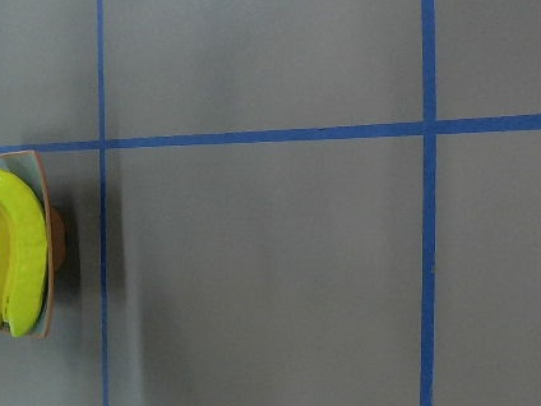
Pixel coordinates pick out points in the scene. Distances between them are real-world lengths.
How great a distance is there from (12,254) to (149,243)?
0.180 m

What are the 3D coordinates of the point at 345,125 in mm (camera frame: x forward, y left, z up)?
(466, -59, 62)

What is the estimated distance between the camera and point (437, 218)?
42.0cm

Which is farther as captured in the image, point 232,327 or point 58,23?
point 58,23

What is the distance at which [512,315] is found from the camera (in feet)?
1.274

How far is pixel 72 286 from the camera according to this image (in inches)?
28.73

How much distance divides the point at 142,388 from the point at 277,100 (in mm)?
354

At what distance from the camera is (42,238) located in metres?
0.669

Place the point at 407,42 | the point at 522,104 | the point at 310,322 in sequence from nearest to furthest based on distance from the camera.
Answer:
the point at 522,104 → the point at 407,42 → the point at 310,322

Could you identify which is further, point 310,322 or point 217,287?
point 217,287

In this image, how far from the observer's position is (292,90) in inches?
19.61

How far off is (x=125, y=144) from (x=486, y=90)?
399 mm

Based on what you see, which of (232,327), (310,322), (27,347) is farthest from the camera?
(27,347)

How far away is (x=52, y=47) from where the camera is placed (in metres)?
0.734

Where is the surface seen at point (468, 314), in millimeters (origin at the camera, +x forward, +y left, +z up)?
(408, -139, -78)

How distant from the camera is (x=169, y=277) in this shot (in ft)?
2.012

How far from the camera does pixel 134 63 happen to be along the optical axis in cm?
63.3

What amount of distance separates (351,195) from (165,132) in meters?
0.232

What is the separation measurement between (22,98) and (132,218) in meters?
0.272

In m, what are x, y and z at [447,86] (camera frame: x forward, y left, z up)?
(0.410, -0.125, 0.083)

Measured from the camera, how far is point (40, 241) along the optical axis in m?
0.668

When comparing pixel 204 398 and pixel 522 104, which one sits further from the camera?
pixel 204 398

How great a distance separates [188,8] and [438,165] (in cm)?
30.3
